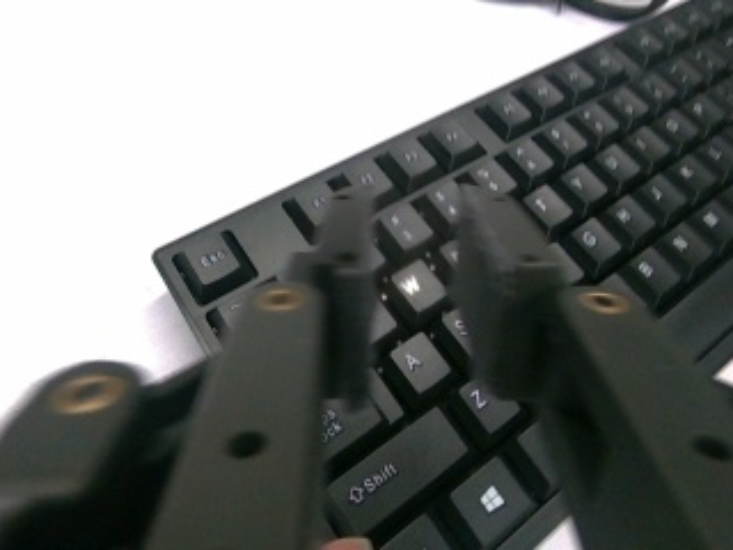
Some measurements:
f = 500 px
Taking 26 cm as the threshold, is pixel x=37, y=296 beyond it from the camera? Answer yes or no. no
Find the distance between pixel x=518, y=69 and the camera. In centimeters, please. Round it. 23 cm or so.
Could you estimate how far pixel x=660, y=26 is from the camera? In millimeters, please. Roughly 223 mm.
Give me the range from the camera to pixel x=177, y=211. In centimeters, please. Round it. It's about 18 cm away.
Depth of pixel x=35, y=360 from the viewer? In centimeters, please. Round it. It's 15 cm away.
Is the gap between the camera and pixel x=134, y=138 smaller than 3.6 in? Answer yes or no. no
